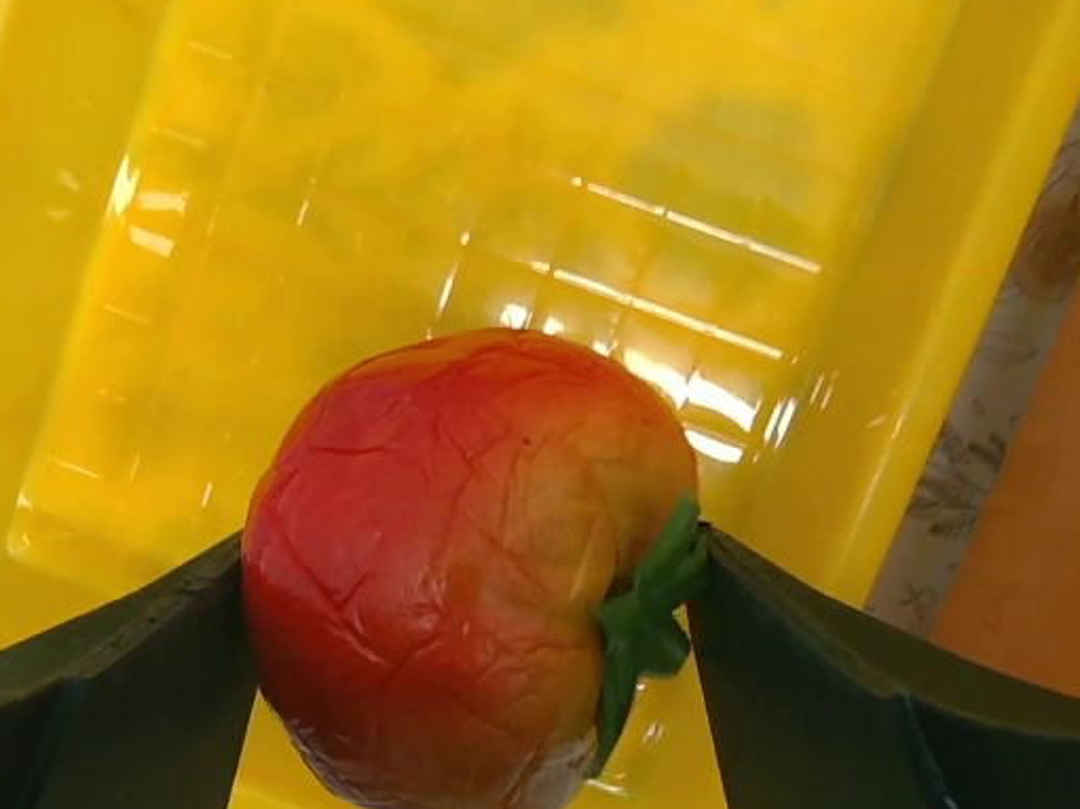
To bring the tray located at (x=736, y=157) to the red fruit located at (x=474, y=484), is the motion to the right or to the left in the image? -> Left.
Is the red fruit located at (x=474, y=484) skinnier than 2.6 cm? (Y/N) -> N.
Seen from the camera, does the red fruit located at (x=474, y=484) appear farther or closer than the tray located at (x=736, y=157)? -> Closer.
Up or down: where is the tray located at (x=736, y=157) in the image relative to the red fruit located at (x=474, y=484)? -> Up.
